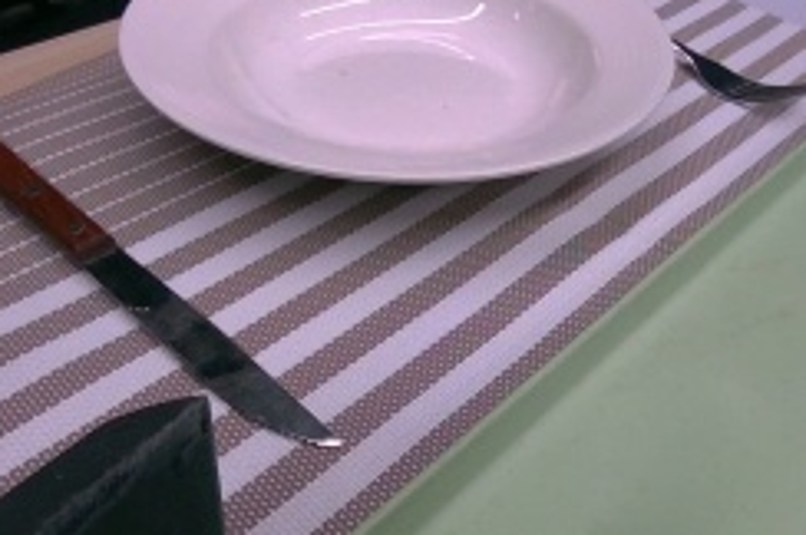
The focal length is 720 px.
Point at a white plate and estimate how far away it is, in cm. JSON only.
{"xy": [394, 61], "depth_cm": 31.1}
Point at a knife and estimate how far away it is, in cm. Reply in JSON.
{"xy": [137, 288], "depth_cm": 21.9}
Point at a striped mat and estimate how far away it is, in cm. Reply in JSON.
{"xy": [467, 288], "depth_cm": 23.6}
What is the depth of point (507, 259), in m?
0.247
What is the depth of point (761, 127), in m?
0.321
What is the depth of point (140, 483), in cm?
6.9
